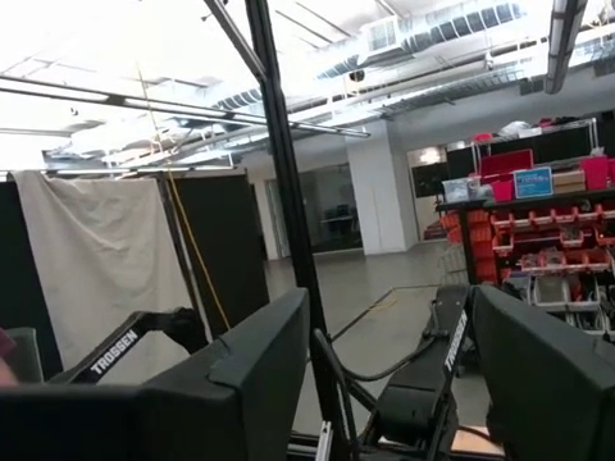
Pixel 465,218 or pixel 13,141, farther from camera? pixel 13,141
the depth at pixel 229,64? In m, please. approximately 4.38 m
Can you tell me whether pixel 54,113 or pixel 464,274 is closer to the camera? pixel 464,274
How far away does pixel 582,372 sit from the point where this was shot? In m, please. approximately 0.06 m
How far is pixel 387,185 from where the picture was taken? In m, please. approximately 5.66 m
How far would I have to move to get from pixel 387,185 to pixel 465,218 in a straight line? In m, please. approximately 3.06 m
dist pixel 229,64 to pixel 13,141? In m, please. approximately 2.52 m
